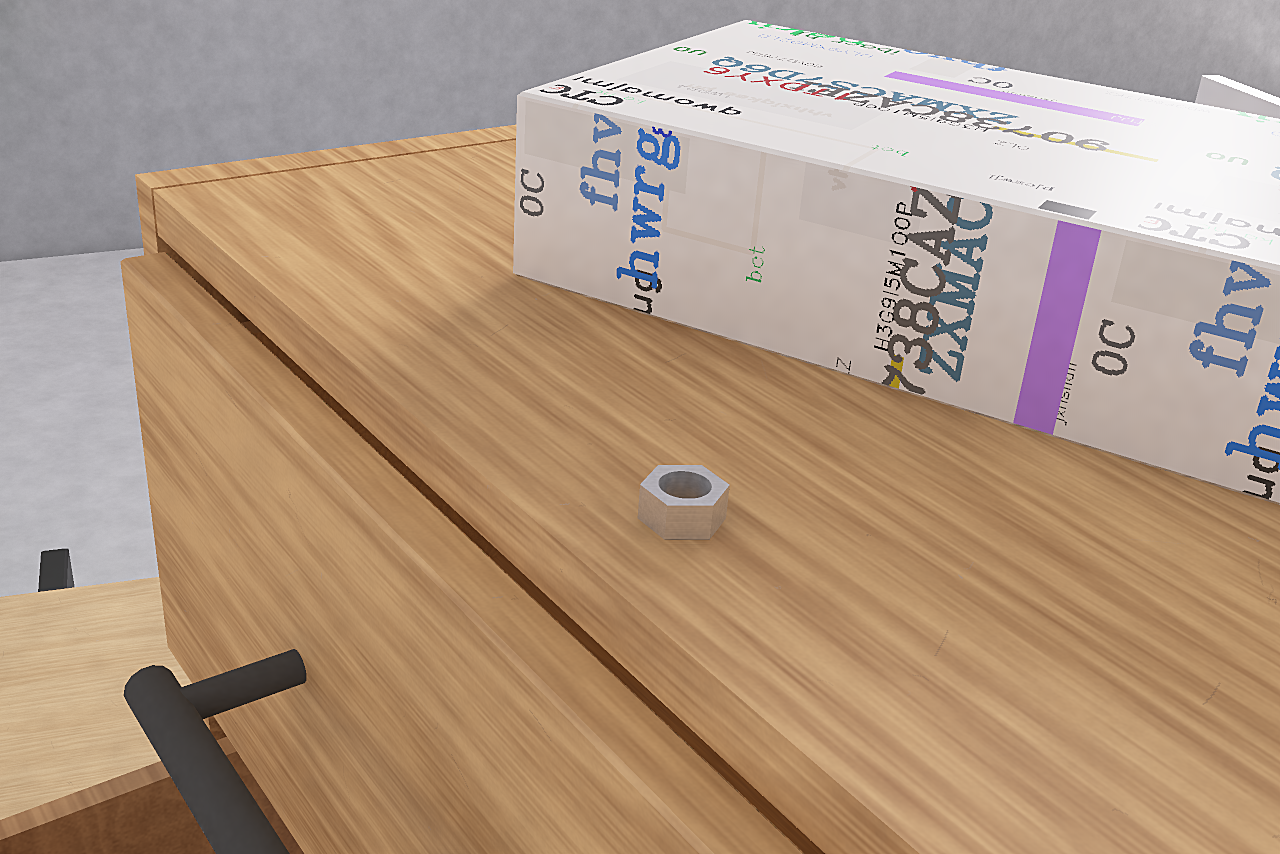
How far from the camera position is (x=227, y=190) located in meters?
0.352

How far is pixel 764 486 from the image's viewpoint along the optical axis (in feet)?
0.776

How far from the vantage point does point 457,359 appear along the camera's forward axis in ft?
0.896

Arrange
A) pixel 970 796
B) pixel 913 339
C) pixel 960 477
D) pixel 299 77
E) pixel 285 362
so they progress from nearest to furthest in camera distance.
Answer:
pixel 970 796, pixel 960 477, pixel 913 339, pixel 285 362, pixel 299 77

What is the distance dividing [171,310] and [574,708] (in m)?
0.169

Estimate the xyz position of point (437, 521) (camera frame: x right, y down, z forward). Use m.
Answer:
(-0.037, 0.017, 0.246)

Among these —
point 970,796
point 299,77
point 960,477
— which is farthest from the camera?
point 299,77

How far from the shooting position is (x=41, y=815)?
15.50 inches

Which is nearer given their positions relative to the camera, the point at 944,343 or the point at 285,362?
the point at 944,343

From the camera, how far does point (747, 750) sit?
0.615ft

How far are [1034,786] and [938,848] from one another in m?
0.019

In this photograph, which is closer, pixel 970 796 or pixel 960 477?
pixel 970 796

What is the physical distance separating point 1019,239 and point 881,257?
0.027 metres

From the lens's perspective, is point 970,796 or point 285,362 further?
point 285,362

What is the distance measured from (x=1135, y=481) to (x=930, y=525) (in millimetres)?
45

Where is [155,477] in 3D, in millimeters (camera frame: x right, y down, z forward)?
(-131, 14, 368)

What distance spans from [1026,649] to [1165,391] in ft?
0.231

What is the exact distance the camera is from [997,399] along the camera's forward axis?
262 mm

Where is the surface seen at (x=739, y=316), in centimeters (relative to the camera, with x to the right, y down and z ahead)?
(2.1, -2.3, 28.6)

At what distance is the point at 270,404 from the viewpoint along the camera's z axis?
0.281m

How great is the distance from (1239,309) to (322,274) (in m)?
0.190

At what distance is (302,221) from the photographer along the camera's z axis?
336mm

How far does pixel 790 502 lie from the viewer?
23.2 cm
